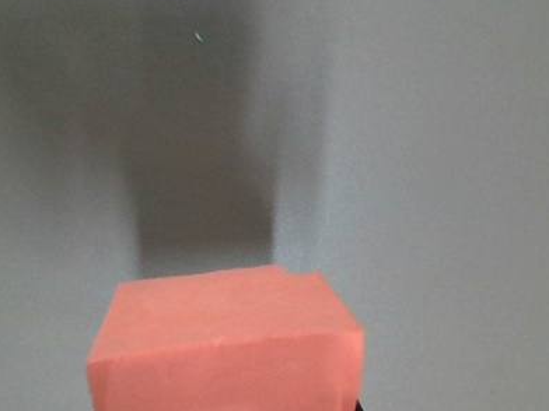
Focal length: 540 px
Camera distance of the spot at pixel (164, 387) (meters)? Leave out the unit.
0.120
In this picture, how far from the camera is the spot at pixel (387, 176) (meters)? Leave out the unit.
0.256
Let me know the depth of the spot at pixel (133, 10). [meters] Leave out the unit.
0.227
how about the spot at pixel (188, 59), is it farther than 0.5 metres from the camera
(yes/no)
No
What's the z-distance of the spot at pixel (258, 361) from the camera (meters)? Leave out the unit.
0.121
